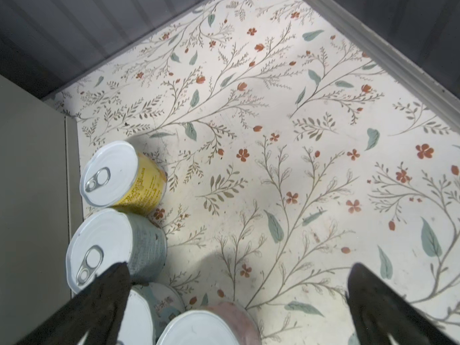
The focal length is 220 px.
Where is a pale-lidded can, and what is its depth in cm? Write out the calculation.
Location: (122, 181)
Endpoints: (90, 160), (155, 207)
Apparent size = √((155 - 90)² + (207 - 160)²) = 80 px
Real size ≈ 9.3 cm
Depth = focal length × real size / apparent size = 220 × 9.3 / 80 = 25.6 cm
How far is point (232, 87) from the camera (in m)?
0.340
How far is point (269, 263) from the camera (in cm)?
23.2
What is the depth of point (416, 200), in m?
0.220
